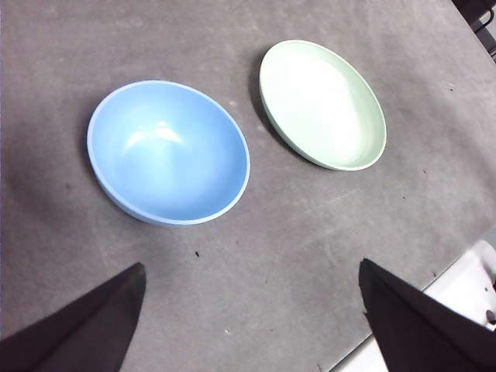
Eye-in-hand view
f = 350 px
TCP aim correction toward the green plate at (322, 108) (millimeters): right: 95, then up: 2
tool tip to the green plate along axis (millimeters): 391
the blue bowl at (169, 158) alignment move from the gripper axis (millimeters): left: 83, then down: 23
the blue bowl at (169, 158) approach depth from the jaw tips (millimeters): 226
